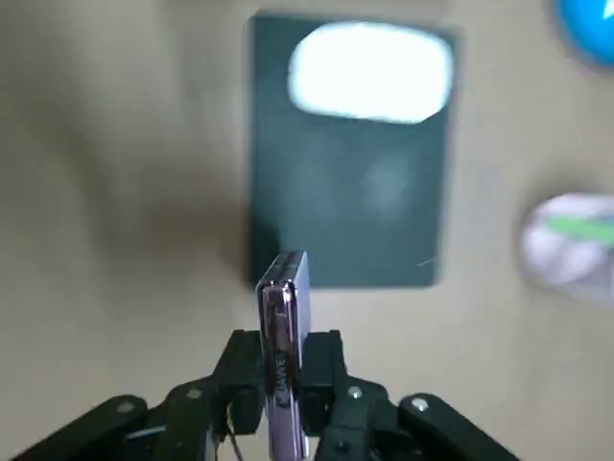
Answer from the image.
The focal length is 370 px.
### How far should the jaws open to grab the white mouse at (371, 71)?
2.7 inches.

### Measure longest side of the white mouse at (371, 71).
4.9 inches.

### How much distance separates the camera from the pink cup at (571, 240)?
11.8 inches.

### depth of the white mouse at (371, 71)
10.6 inches.

